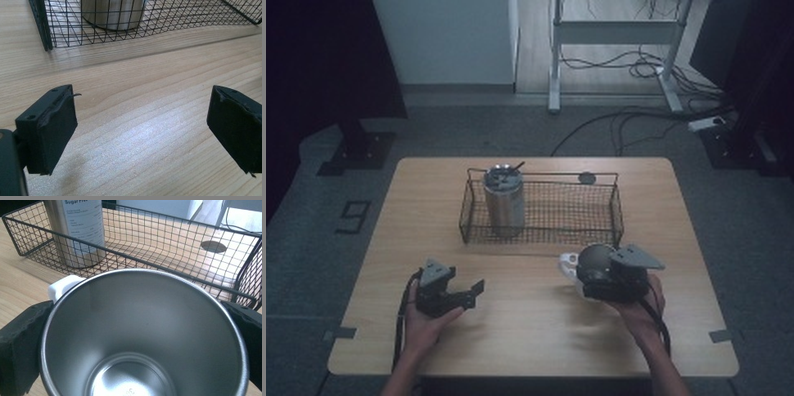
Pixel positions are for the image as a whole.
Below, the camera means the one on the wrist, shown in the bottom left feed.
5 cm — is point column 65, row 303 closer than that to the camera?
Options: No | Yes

No

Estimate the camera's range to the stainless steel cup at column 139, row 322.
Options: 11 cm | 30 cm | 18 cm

11 cm

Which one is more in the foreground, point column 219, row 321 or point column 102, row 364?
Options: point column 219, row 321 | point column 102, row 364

point column 219, row 321

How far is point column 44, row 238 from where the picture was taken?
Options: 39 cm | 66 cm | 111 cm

39 cm

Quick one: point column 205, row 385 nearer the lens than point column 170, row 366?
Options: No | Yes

Yes

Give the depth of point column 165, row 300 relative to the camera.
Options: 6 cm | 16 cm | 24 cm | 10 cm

10 cm

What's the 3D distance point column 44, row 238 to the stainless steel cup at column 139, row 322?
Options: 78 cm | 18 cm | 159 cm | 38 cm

38 cm

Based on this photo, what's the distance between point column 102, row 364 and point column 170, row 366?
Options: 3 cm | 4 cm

4 cm

